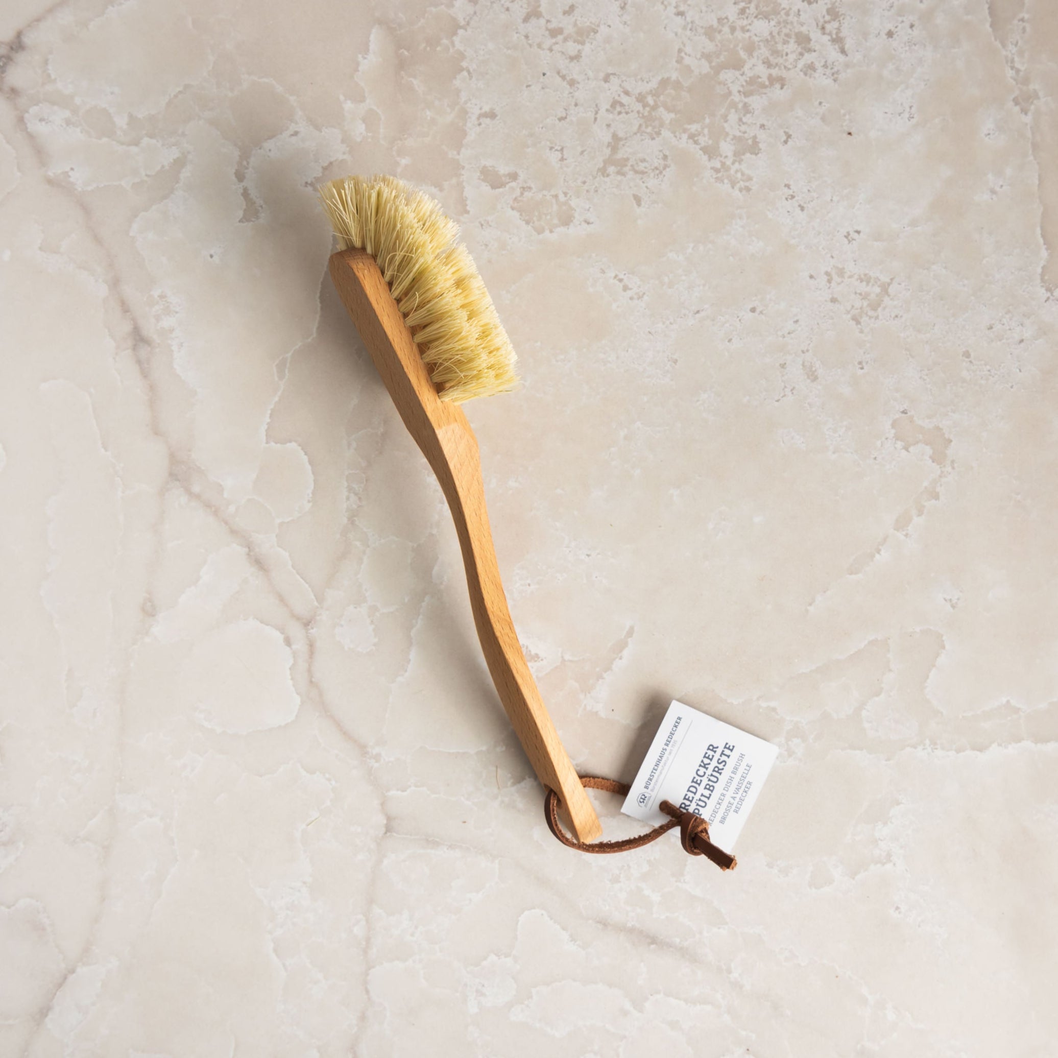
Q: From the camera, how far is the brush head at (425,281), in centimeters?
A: 39.6 cm.
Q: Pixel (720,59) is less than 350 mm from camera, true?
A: no
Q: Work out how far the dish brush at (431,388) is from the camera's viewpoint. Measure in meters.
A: 0.410 m, roughly.
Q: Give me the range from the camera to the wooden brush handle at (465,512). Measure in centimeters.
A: 41.2 cm.
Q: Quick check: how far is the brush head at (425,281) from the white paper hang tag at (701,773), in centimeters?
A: My estimate is 22.5 cm.
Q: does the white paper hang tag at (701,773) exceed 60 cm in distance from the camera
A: no
